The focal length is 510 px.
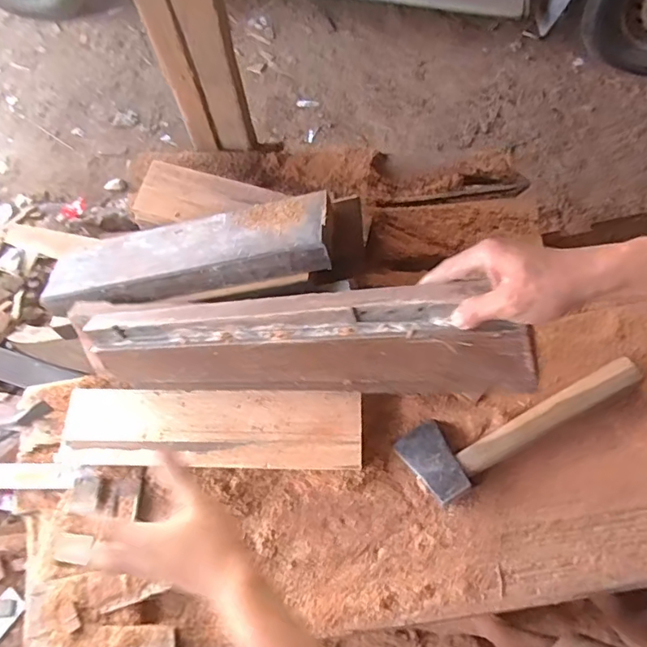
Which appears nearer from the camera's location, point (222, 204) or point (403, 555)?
point (403, 555)

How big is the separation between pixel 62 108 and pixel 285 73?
88.8cm

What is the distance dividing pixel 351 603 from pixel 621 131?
1.849 metres

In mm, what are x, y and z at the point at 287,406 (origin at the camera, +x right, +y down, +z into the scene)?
(-52, 120, 748)

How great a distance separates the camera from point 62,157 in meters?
1.979

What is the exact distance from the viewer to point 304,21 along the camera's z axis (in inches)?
82.66

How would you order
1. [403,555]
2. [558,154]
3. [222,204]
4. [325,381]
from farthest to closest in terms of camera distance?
[558,154] > [222,204] > [403,555] > [325,381]

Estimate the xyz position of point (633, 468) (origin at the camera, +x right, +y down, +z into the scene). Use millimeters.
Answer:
(426, 200, 711)

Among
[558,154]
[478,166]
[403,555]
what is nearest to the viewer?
[403,555]

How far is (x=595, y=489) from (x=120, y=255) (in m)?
0.777

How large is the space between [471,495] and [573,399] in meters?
0.198

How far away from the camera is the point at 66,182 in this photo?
6.498ft

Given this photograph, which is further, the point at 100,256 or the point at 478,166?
the point at 478,166

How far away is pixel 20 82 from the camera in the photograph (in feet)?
6.737

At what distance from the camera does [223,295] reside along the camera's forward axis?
2.541ft

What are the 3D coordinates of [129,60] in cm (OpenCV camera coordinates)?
(-82.7, -112.0, 218.0)

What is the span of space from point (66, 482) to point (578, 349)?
2.639 feet

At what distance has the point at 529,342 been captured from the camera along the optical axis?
465 mm

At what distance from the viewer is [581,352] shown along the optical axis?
2.531 feet

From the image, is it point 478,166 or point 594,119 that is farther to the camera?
point 594,119

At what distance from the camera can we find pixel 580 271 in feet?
1.354

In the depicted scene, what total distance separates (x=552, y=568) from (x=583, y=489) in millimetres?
113

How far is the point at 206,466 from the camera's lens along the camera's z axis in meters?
0.738
